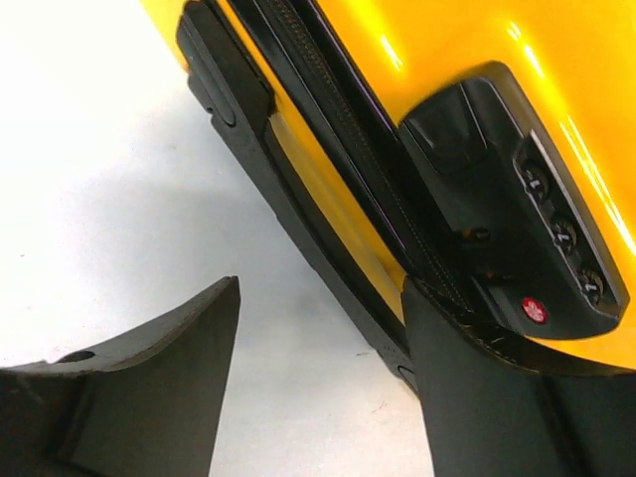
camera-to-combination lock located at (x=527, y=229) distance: 0.103 metres
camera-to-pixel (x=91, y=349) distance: 0.082 metres
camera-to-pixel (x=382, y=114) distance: 0.117 metres
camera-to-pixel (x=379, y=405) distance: 0.273 metres
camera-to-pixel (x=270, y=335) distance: 0.242 metres
